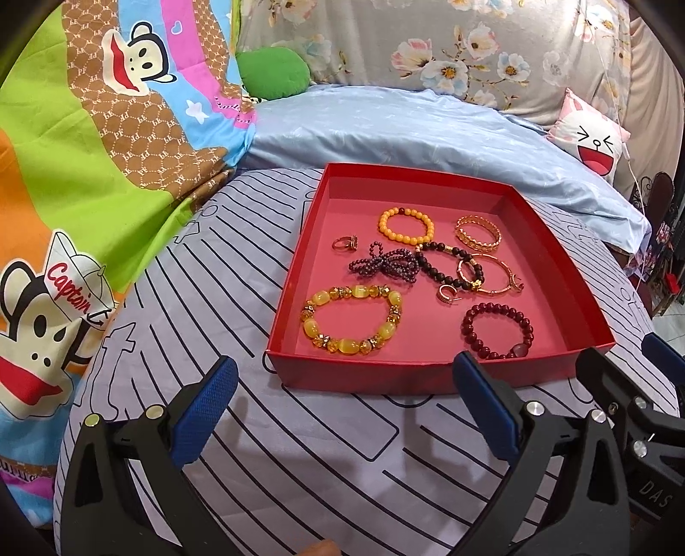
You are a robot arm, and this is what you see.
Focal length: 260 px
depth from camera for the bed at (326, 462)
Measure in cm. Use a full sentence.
Along the camera's viewing axis, the bed at (326, 462) is 12.3 centimeters out.

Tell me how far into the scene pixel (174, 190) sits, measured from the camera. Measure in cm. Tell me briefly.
The distance from the camera to pixel (174, 190) is 28.7 centimeters.

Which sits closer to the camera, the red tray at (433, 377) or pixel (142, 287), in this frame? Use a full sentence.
Of the red tray at (433, 377) and pixel (142, 287), the one in front from the camera's view is the red tray at (433, 377).

